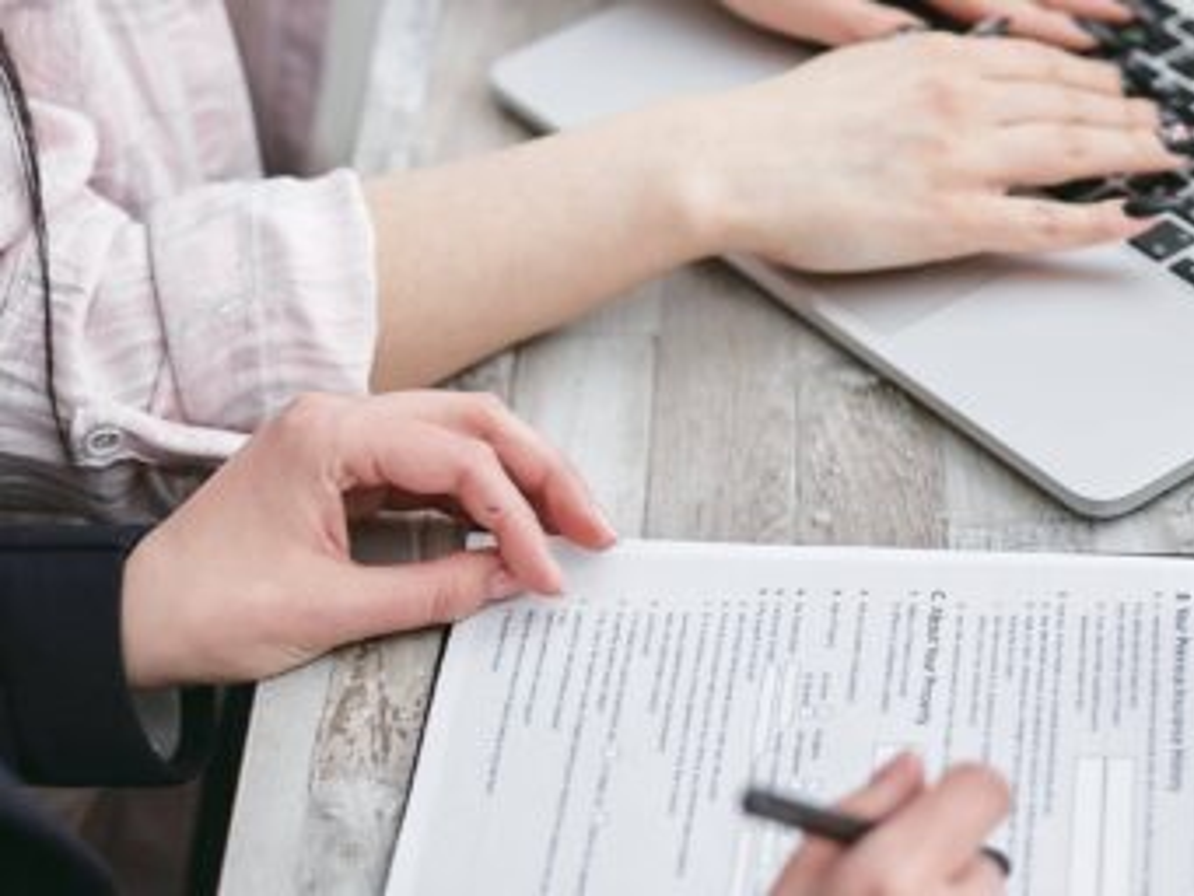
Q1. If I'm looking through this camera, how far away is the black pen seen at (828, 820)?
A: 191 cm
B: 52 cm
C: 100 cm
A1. C

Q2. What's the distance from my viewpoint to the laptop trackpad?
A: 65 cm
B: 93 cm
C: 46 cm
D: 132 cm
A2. D

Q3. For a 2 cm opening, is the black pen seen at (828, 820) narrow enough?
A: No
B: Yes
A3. B

